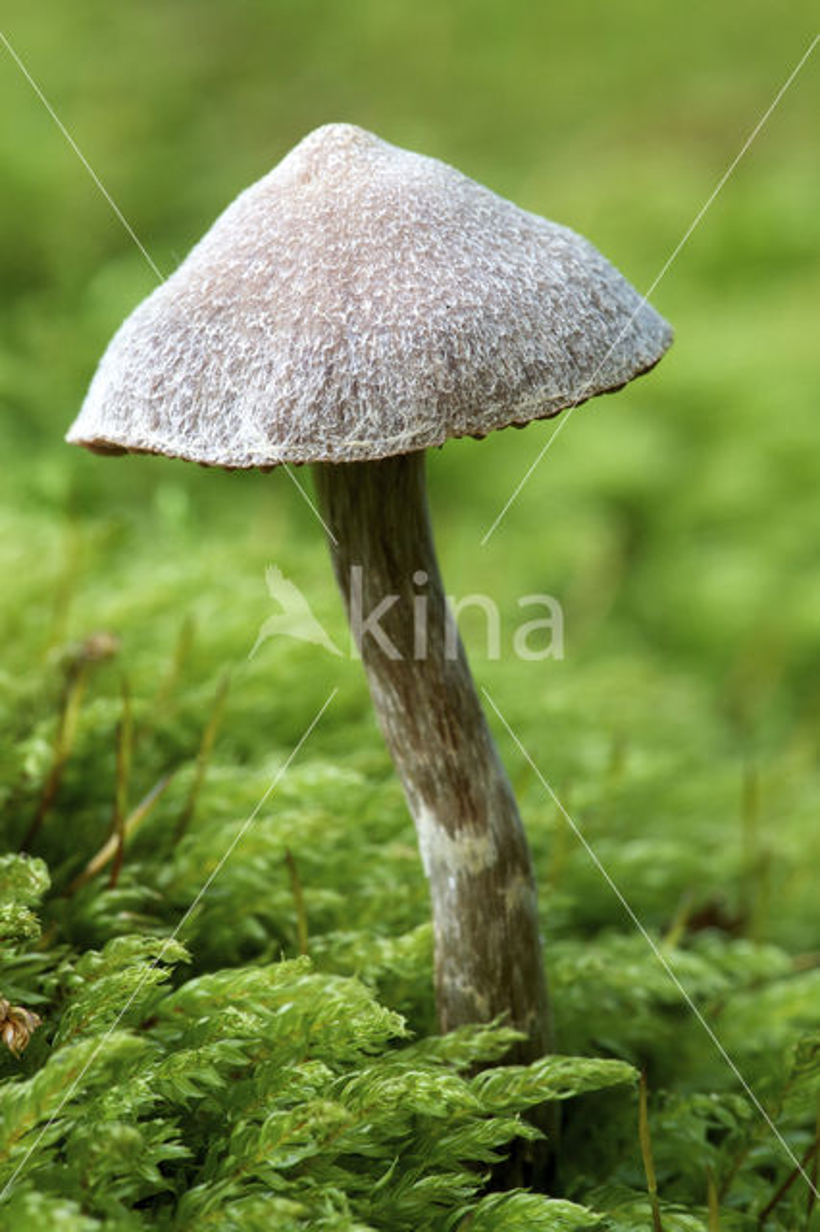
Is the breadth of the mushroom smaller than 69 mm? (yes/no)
Yes

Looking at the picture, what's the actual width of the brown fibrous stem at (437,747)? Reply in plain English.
6 mm

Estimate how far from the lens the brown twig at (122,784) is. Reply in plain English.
About 103 mm from the camera.

